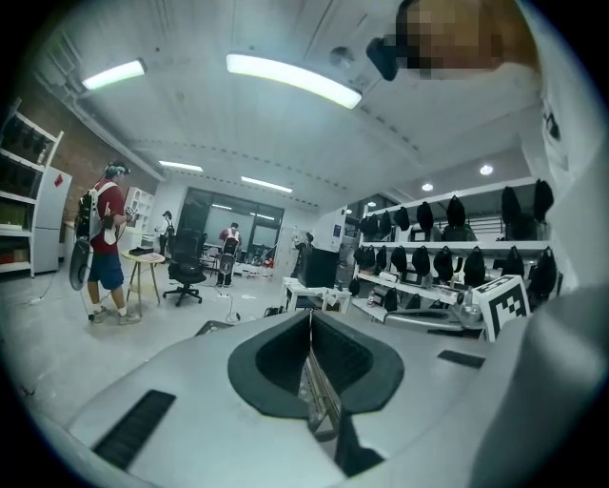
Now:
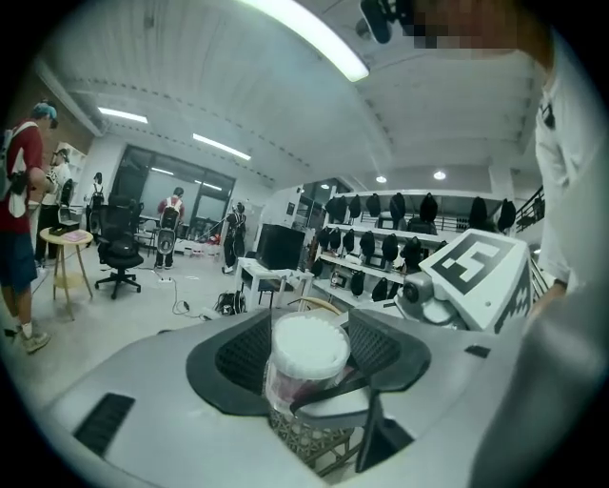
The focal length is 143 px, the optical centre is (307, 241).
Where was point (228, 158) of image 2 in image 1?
[275, 192]
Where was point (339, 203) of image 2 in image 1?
[370, 221]
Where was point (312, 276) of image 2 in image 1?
[350, 295]
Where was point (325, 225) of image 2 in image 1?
[361, 244]
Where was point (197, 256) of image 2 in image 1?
[253, 277]
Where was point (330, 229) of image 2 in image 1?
[365, 247]
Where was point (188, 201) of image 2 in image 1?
[245, 231]
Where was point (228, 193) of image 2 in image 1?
[279, 221]
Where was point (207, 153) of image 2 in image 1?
[257, 190]
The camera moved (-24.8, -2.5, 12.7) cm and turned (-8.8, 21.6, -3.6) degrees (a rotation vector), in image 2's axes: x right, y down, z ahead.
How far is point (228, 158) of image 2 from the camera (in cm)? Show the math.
In image 1: (275, 192)
Lens distortion: too large to triangulate
Depth ≈ 334.9 cm
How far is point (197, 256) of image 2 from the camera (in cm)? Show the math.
In image 1: (253, 277)
Lens distortion: too large to triangulate
Depth ≈ 325.3 cm
